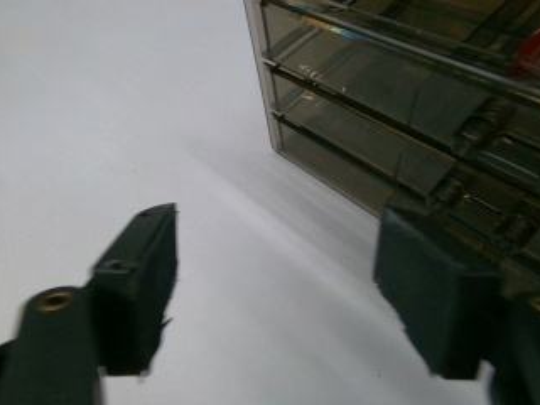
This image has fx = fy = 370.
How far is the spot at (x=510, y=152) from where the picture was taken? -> 4.7 inches.
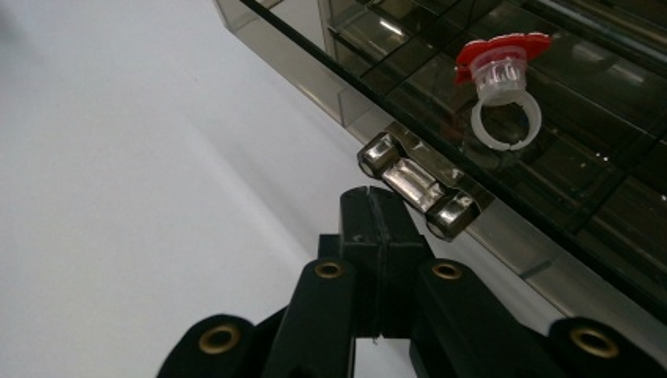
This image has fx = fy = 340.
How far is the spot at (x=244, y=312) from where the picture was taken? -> 6.6 inches.
